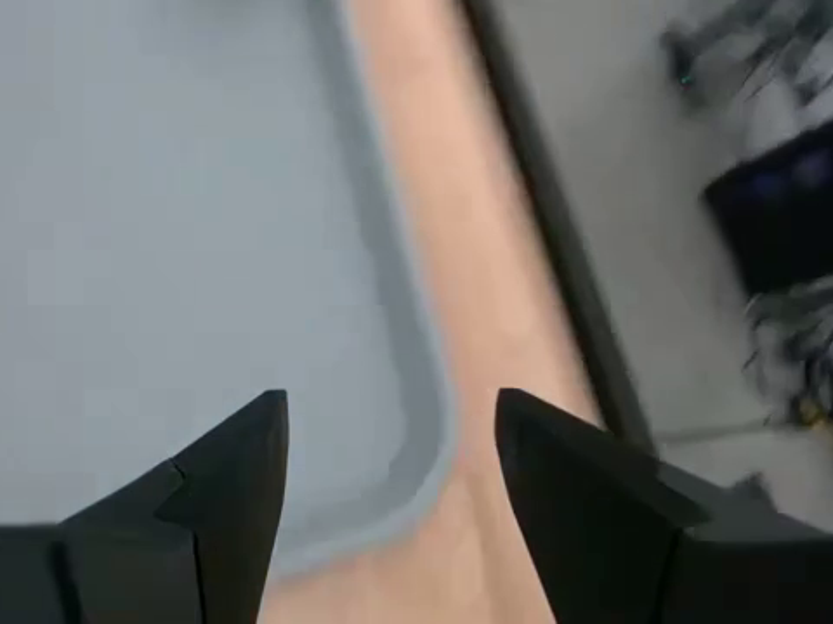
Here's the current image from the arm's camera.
Ignoring sideways offset, the tray located at (96, 250) is ahead of the fingertips along the approach axis by 0.163 m.
Measured left/right from the fingertips, the tray located at (96, 250) sits 0.124 m left.
